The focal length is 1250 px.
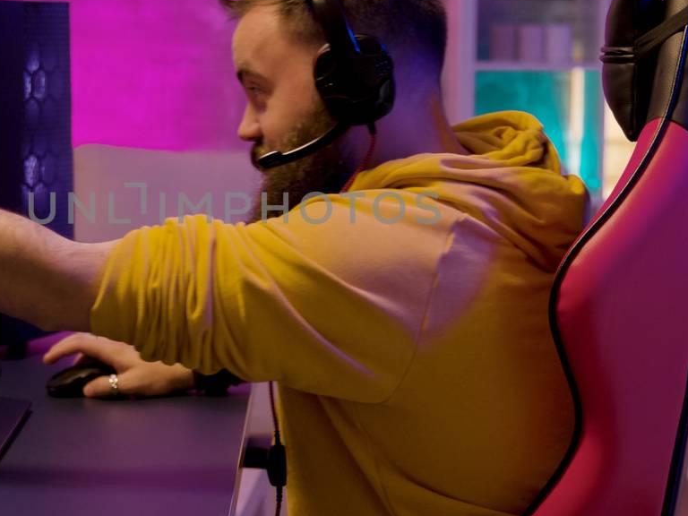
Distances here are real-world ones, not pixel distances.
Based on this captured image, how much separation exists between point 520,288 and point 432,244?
12 cm

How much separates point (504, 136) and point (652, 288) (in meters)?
0.43

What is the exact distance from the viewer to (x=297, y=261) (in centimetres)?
124

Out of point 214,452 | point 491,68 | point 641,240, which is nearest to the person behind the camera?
point 641,240

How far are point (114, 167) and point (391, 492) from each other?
2.01 meters

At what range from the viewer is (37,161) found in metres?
2.05

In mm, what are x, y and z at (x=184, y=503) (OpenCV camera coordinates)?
(-170, 259, 1325)

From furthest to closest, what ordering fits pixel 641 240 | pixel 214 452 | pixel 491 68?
pixel 491 68 > pixel 214 452 > pixel 641 240

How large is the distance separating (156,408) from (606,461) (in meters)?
0.70

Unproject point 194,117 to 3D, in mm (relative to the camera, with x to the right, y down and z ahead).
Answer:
(-476, -448, 3957)

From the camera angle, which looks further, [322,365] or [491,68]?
[491,68]

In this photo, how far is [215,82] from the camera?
13.0 feet

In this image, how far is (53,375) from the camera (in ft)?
5.97

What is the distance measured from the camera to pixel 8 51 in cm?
196

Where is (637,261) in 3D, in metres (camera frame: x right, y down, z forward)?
(0.27, 0.00, 1.18)

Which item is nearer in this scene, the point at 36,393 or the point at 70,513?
the point at 70,513

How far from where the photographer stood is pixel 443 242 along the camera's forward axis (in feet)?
4.24

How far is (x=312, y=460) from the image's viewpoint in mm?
1446

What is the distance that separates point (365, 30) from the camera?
1.50m

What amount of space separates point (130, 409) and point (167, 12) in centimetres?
245

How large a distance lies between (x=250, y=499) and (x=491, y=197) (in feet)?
4.16

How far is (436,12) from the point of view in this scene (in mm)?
1571

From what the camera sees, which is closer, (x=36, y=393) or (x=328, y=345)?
(x=328, y=345)
